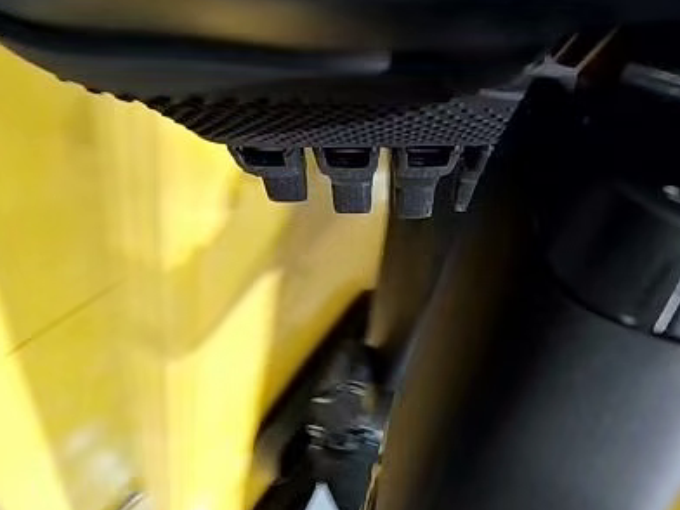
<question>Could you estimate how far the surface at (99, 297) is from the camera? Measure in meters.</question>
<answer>0.917 metres</answer>
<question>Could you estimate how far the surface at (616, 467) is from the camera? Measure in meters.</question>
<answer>0.063 metres</answer>
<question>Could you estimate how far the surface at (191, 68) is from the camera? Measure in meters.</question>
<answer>0.064 metres</answer>
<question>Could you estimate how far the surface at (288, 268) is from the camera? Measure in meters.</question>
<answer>0.487 metres</answer>
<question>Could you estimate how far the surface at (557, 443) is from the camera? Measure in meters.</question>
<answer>0.063 metres</answer>
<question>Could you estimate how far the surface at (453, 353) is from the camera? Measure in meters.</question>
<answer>0.069 metres</answer>
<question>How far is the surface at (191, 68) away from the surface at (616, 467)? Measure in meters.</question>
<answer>0.071 metres</answer>
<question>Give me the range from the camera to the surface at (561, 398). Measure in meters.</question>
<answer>0.061 metres</answer>
